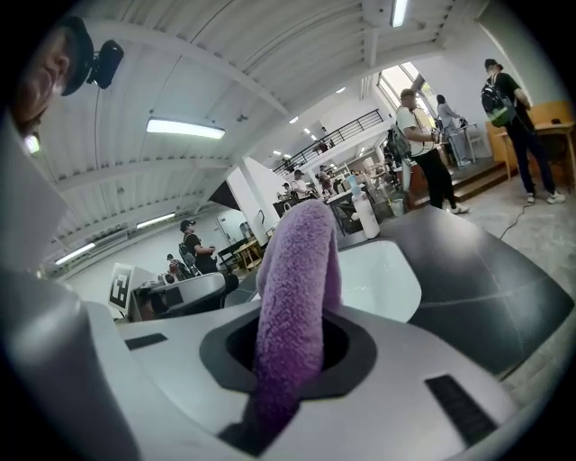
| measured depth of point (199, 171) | 2.87 m |
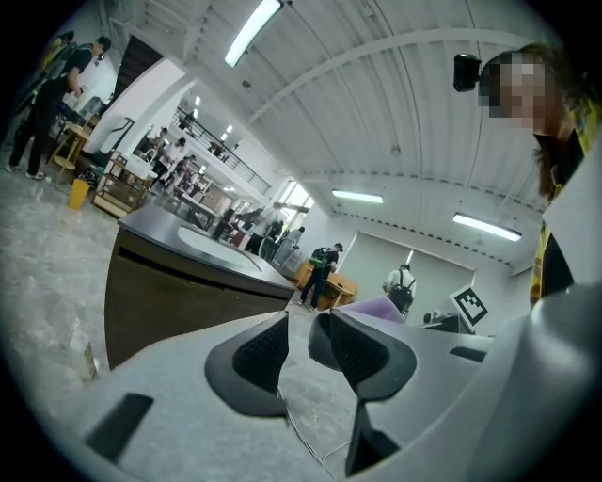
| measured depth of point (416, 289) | 2.96 m |
